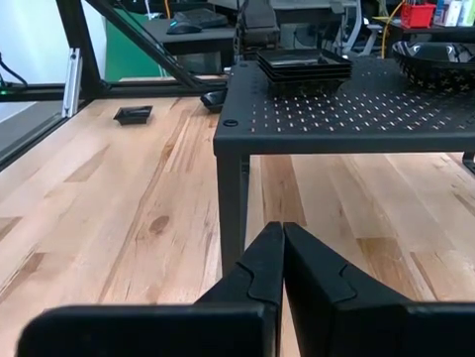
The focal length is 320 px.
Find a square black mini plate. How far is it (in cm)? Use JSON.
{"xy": [132, 115], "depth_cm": 56.4}
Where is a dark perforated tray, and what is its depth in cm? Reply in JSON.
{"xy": [378, 117], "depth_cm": 20.8}
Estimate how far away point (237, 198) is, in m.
0.204
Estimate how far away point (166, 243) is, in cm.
30.8
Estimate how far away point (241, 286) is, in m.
0.063
